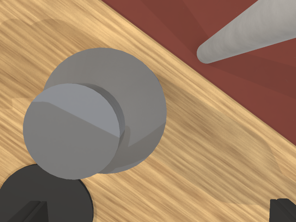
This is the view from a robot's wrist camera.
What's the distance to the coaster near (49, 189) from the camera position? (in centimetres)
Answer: 23.5 cm
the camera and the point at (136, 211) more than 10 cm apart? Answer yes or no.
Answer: yes
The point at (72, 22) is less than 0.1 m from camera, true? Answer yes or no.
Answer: no
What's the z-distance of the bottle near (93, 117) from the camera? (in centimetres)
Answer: 7.7 cm
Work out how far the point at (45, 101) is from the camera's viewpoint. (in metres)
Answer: 0.076 m
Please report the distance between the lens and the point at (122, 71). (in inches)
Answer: 4.2 in
